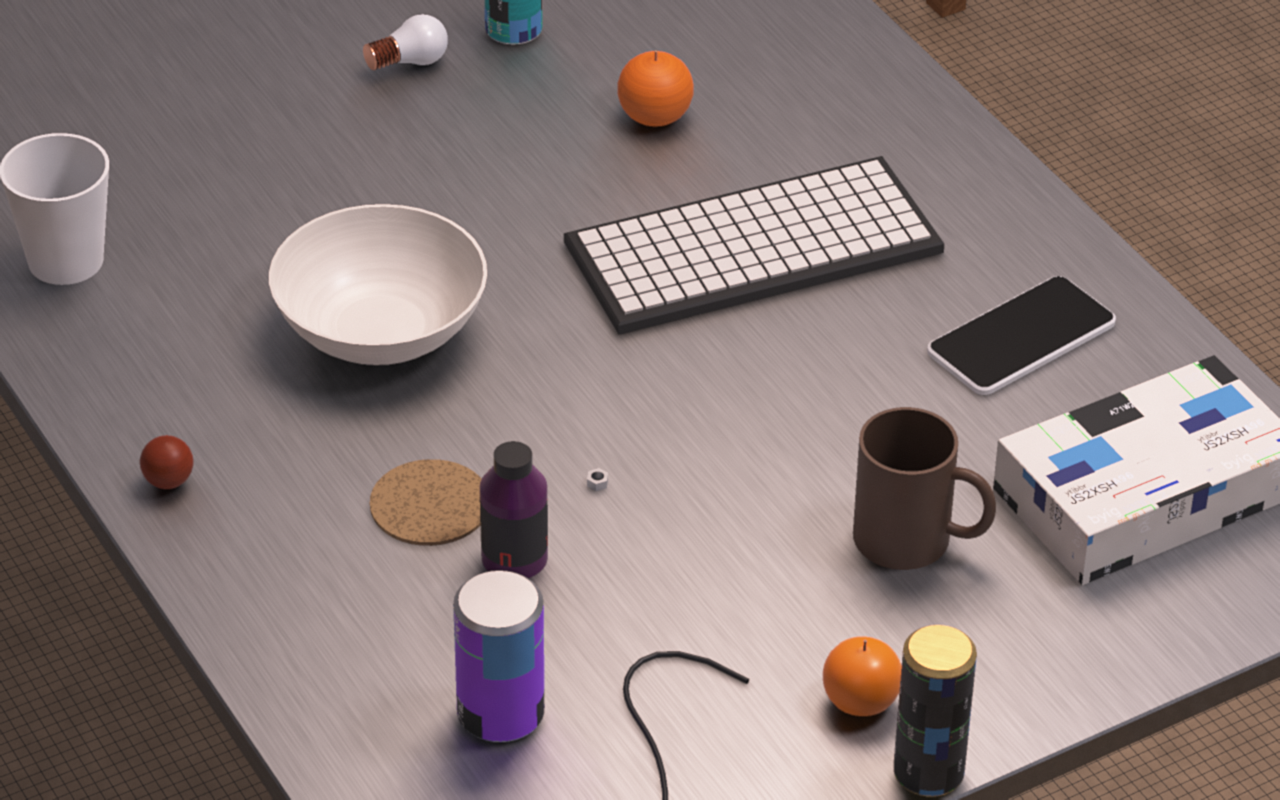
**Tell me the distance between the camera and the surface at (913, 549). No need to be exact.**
Approximately 290 cm.

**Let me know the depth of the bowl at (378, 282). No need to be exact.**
Approximately 316 cm.

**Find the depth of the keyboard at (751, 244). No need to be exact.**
Approximately 318 cm.

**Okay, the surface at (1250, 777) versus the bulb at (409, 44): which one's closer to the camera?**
The bulb at (409, 44).

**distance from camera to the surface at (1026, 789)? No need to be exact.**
Approximately 278 cm.

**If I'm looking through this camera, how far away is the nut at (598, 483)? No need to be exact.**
Approximately 297 cm.

